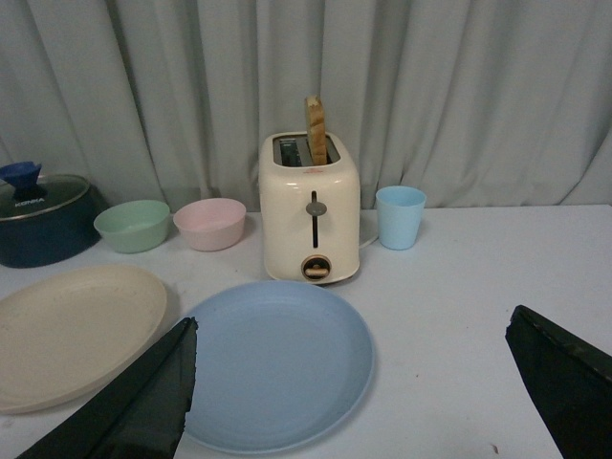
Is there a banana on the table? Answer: No, there isn't.
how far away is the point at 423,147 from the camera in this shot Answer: About 64.6 cm.
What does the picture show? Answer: A white table in front of a pale curtain holds a cream toaster with bread in it, two plates, two small bowls, a cup and a dark blue pot, with dark gripper fingers at the edges.
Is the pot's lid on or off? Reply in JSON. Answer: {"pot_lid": "on"}
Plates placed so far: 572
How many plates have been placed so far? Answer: 572 plates
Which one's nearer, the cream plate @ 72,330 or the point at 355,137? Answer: The cream plate @ 72,330.
